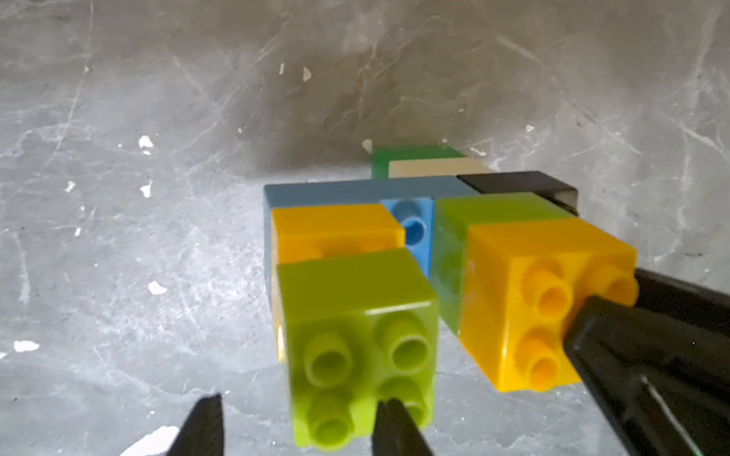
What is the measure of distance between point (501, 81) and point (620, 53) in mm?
55

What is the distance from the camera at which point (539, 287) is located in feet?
0.381

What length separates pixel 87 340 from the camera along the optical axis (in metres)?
0.189

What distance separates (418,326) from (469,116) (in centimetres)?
12.1

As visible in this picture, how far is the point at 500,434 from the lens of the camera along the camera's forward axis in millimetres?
270

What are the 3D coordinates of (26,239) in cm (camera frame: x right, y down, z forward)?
(-12.6, 0.4, 16.8)

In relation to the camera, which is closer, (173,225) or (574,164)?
(173,225)

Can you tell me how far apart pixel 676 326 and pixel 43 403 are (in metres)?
0.213

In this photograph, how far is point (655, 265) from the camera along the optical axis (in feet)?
0.863

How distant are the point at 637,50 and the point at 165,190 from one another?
0.666 ft

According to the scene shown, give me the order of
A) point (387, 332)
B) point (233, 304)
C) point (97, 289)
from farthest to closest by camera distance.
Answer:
1. point (233, 304)
2. point (97, 289)
3. point (387, 332)

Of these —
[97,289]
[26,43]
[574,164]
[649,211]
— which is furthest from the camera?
[649,211]

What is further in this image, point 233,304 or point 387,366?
point 233,304

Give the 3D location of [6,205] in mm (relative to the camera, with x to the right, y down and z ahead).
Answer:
(-130, -7, 162)

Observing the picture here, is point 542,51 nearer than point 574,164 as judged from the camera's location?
Yes

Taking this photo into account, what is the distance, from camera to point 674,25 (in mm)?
221

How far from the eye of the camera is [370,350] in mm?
107

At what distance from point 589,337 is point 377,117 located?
0.350ft

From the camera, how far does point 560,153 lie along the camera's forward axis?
22.6 centimetres

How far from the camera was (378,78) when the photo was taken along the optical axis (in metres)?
0.189

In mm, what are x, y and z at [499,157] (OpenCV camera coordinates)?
(56, -29, 217)

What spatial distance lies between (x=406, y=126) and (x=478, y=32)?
4.4 centimetres

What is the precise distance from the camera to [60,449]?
202 millimetres
